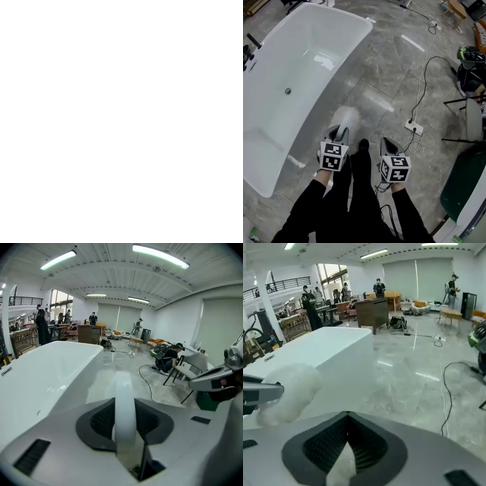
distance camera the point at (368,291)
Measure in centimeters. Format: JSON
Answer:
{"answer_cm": 511}
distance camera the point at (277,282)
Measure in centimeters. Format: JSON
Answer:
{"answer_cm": 469}
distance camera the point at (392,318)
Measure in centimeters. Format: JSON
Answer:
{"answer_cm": 241}
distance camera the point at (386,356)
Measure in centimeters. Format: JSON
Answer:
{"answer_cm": 150}
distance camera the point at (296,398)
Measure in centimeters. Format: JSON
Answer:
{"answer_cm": 16}
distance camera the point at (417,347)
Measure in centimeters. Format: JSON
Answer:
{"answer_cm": 162}
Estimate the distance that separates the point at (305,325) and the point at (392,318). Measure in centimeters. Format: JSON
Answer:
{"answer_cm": 268}
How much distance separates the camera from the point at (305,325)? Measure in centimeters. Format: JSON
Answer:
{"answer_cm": 291}
